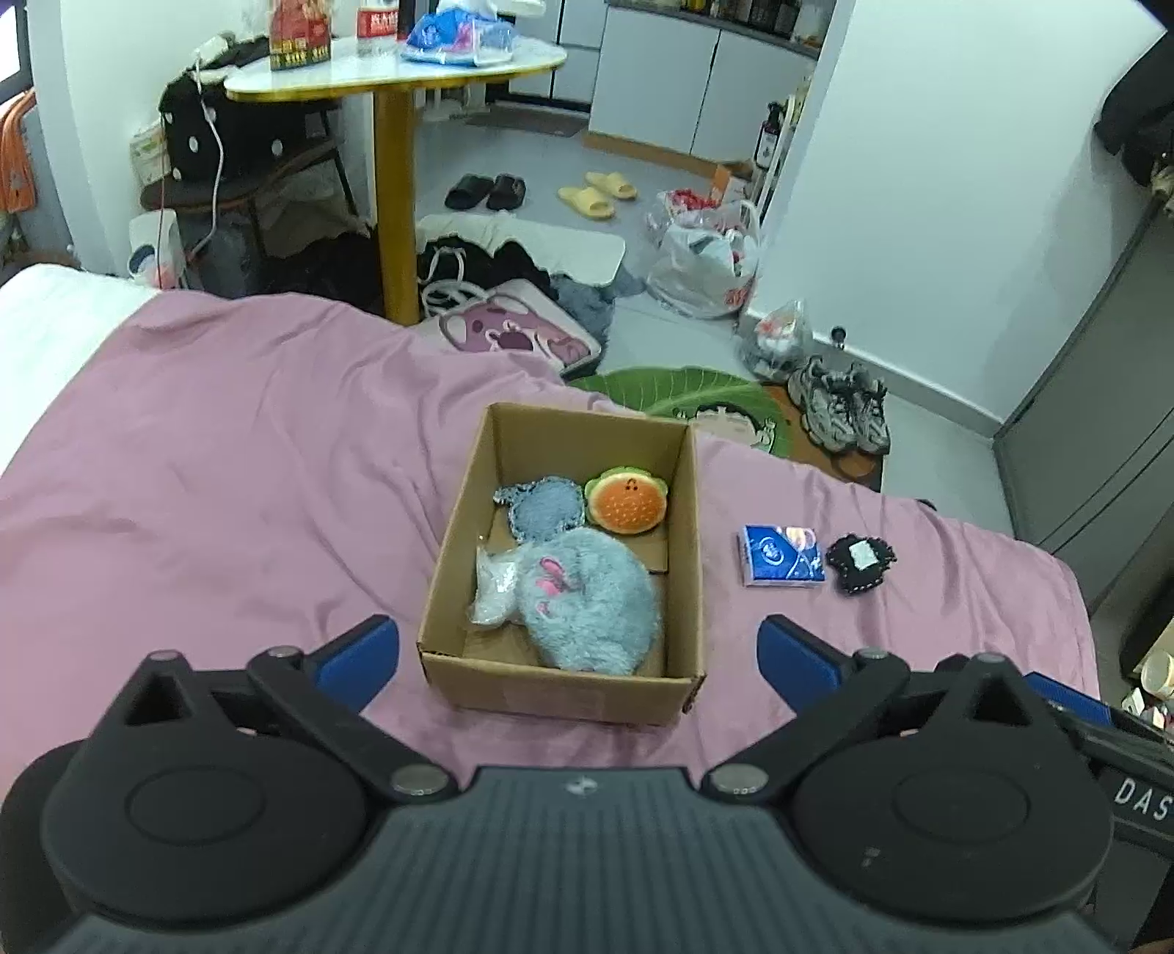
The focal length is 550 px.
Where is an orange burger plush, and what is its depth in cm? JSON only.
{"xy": [627, 500], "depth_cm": 40.6}
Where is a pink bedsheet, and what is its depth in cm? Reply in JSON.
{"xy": [220, 475], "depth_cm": 41.8}
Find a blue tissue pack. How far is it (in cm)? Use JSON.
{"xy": [780, 554], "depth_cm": 42.9}
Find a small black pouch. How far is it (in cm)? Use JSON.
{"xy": [861, 563], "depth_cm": 42.6}
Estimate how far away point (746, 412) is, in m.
1.213
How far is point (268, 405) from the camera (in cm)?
46.6
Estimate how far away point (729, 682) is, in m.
0.378
